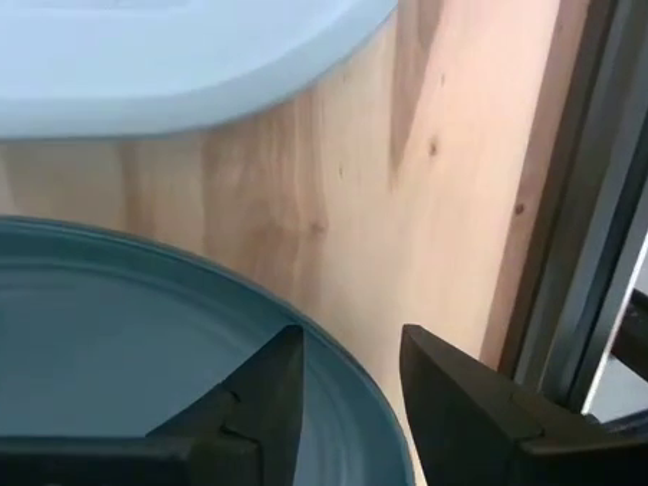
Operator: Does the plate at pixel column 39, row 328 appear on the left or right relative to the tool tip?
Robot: Left
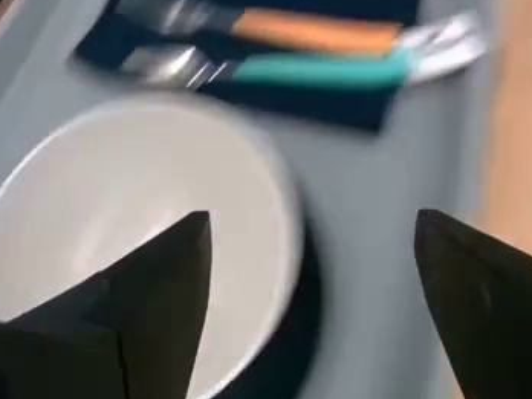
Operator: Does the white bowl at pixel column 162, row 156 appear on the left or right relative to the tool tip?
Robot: Left
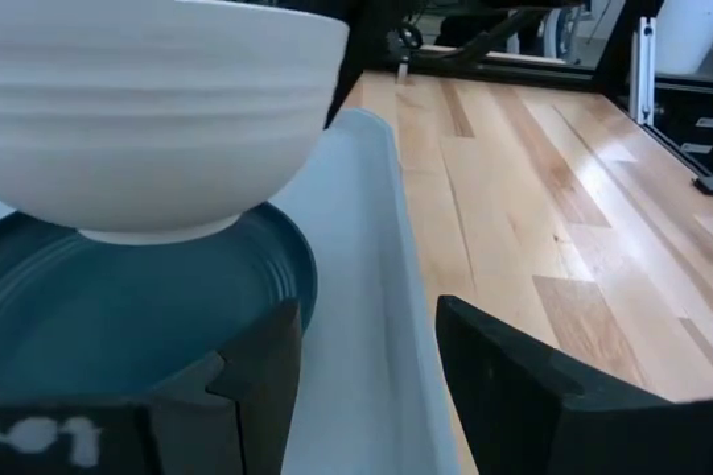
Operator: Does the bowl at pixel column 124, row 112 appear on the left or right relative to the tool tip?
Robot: Left
